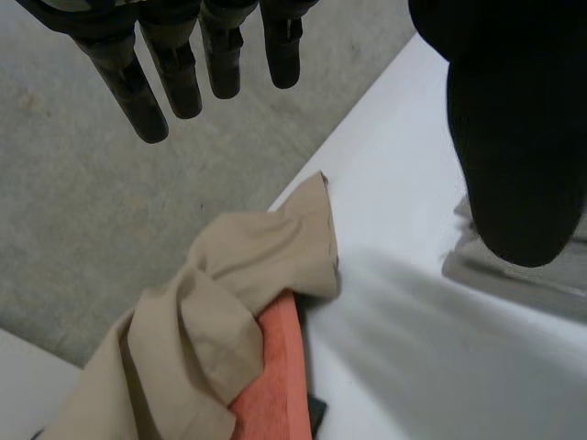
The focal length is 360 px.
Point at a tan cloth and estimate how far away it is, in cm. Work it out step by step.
Pixel: (230, 311)
Edge pixels: (157, 288), (262, 367)
Span in the image = √((262 - 157)² + (367 - 288)²) = 131 px
Actual span ≈ 11.3 cm
Distance from the camera = focal length × actual span / span in the image = 360 × 11.3 / 131 = 31.1 cm
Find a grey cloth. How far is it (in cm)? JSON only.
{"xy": [514, 274], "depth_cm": 22.6}
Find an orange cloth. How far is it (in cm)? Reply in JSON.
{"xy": [274, 367], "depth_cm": 29.1}
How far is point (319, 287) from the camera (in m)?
0.324
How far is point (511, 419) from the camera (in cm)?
17.9
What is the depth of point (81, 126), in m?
0.576
